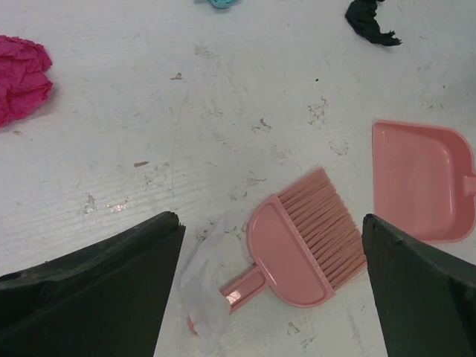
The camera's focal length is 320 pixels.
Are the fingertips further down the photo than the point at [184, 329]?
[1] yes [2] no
[2] no
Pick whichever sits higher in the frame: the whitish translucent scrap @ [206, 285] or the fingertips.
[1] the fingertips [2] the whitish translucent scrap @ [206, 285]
[1] the fingertips
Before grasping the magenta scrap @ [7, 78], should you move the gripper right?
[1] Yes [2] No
[2] No
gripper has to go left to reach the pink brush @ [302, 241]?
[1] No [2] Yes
[1] No
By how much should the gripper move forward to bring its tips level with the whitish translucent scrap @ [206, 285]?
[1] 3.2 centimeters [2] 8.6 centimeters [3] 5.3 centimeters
[1] 3.2 centimeters
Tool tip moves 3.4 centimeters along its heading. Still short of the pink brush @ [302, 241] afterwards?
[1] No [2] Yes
[2] Yes
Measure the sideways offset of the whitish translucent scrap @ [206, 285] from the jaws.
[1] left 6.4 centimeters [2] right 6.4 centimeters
[1] left 6.4 centimeters
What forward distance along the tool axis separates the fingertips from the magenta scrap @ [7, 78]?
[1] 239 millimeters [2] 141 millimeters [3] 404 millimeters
[2] 141 millimeters
